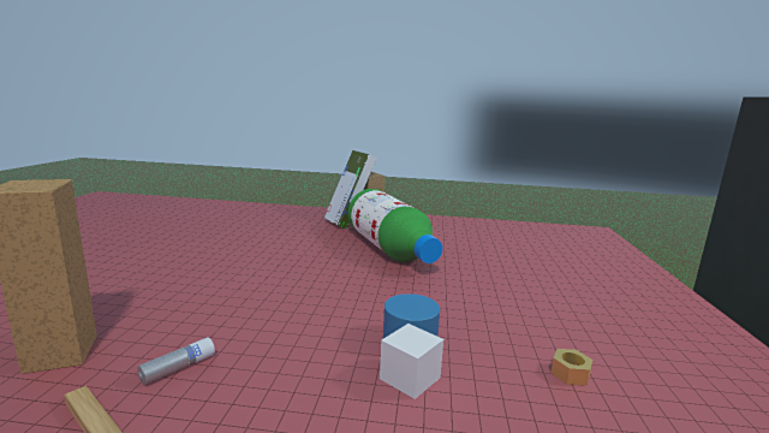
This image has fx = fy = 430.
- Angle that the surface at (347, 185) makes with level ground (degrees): 65
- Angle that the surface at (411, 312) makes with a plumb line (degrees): 90
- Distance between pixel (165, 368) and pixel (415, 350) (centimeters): 17.5
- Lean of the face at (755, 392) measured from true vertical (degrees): 90
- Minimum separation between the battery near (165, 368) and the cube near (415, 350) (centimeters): 12.8
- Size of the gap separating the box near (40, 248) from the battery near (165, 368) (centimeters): 5.1
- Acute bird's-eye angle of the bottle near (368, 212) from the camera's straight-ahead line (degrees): 26
